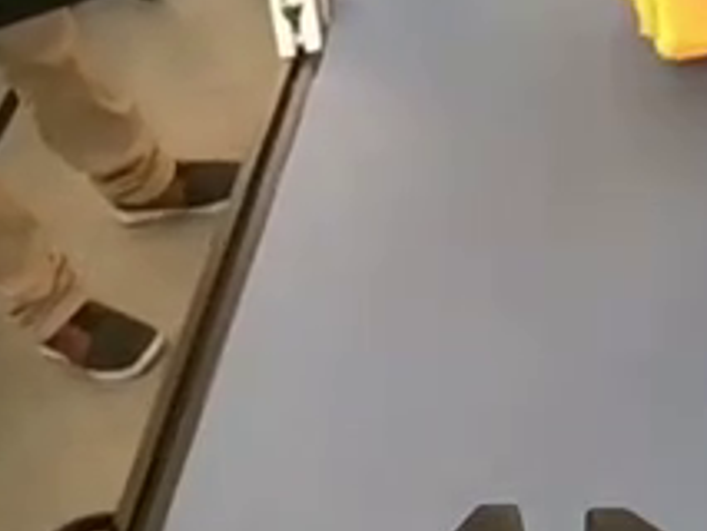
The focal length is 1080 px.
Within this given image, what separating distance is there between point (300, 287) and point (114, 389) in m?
1.456

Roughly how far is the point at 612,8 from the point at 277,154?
13.6 cm

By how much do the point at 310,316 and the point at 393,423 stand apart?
0.196 ft

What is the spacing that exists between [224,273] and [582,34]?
15.4 centimetres

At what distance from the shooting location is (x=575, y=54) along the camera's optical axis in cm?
38.5

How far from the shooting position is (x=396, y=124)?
40.1cm

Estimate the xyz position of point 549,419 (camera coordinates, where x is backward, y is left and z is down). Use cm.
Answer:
(-27.6, -5.1, 4.0)

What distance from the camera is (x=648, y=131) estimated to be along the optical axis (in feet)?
1.112

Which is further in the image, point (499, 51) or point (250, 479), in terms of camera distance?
point (499, 51)

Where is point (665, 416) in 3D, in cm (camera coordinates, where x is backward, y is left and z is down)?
(-26.0, -7.8, 3.7)

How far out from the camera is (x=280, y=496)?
0.298 m

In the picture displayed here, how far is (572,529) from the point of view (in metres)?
0.249

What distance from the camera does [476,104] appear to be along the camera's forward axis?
0.390m

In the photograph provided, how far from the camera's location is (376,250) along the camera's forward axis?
35.5 cm

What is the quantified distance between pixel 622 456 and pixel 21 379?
69.30 inches

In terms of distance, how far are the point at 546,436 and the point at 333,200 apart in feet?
0.466

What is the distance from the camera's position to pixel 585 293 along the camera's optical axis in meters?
0.301

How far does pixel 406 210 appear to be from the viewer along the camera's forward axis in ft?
1.193

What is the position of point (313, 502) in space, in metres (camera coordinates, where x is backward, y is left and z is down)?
(-0.291, 0.010, 0.065)
